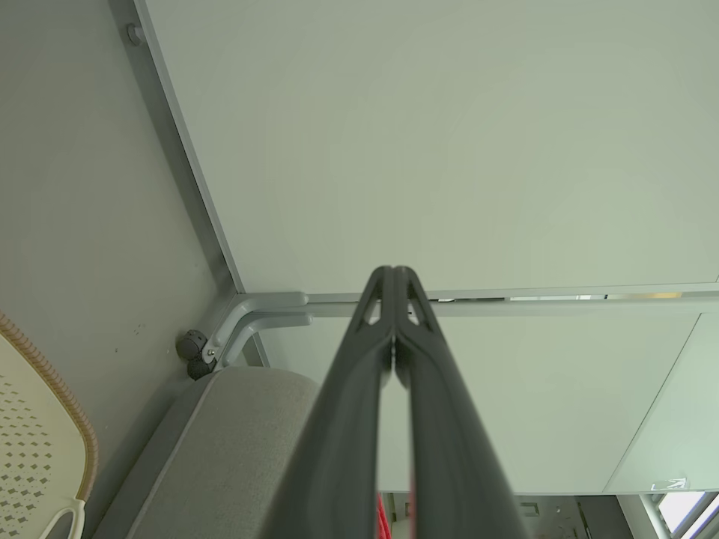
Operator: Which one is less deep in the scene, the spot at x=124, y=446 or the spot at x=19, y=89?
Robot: The spot at x=19, y=89
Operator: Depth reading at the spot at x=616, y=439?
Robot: 45.9 inches
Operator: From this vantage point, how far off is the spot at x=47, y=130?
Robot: 20.9 inches
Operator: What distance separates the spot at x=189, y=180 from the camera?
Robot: 33.8 inches
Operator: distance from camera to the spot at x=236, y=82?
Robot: 26.1 inches
